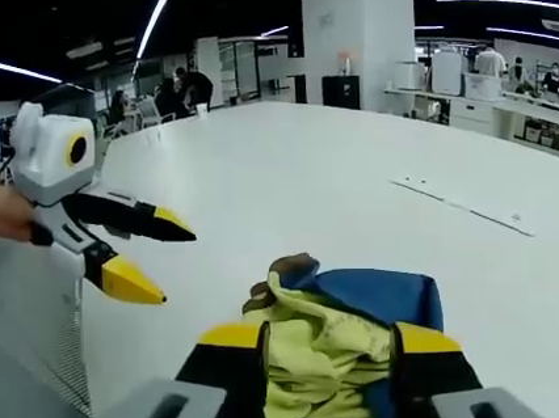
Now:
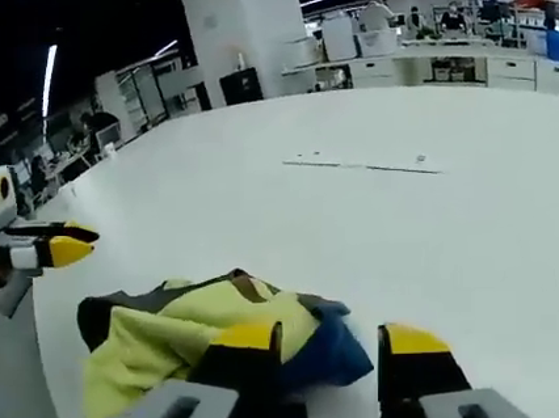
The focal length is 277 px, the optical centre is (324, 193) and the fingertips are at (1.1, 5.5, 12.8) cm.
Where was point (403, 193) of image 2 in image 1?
[492, 245]
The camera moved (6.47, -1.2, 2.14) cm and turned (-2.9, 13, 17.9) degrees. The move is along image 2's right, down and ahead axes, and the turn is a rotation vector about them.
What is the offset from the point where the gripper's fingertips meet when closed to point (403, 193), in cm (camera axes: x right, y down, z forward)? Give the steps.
Match in image 1: (492, 245)
Lens distortion: too large to triangulate
Estimated depth ≈ 35.7 cm
Right of the camera ≈ 10.5 cm
Down from the camera ≈ 0.0 cm
Offset = (right, down, depth) − fingertips = (10.5, 0.0, 35.7) − (1.1, 5.5, 12.8) = (9.4, -5.5, 22.9) cm
Would closing now pinch that exact spot? no
